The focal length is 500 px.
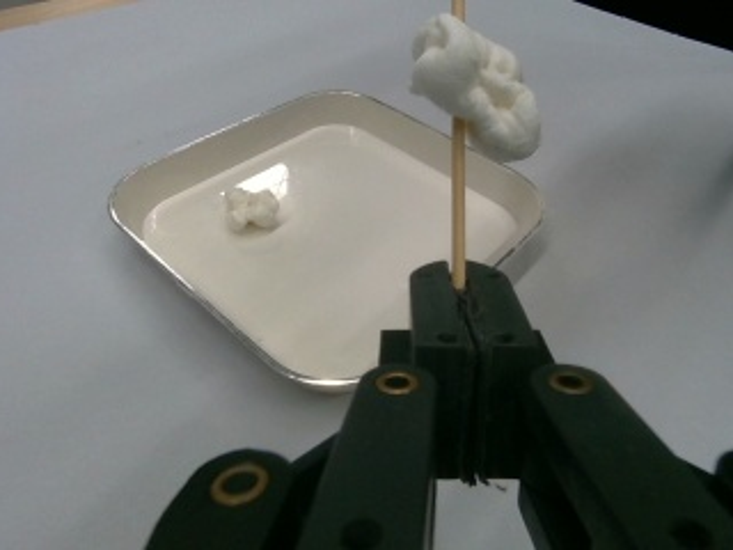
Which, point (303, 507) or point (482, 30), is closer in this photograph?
point (303, 507)

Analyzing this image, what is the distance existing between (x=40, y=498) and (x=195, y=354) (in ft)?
0.197

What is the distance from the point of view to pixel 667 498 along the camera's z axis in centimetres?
4.8

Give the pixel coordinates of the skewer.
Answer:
[456, 195]

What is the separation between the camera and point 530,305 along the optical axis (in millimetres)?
206

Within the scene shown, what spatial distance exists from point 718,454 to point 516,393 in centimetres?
13.8

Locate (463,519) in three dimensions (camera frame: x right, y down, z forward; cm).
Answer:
(3.0, 7.4, 14.8)

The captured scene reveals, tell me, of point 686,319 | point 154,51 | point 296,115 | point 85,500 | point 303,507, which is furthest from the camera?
point 154,51

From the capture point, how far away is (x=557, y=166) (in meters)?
0.277

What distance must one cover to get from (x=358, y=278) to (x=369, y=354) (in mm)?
38

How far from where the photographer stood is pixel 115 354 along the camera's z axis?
0.185 metres

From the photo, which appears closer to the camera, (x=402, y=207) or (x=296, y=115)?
(x=402, y=207)

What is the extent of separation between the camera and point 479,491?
154 mm

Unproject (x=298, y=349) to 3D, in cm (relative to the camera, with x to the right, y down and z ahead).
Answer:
(-2.5, 2.7, 18.6)

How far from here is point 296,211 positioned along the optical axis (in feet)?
0.778

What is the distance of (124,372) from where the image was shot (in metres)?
0.180

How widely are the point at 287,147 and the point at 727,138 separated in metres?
0.282

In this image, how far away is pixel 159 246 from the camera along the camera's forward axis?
0.718 ft
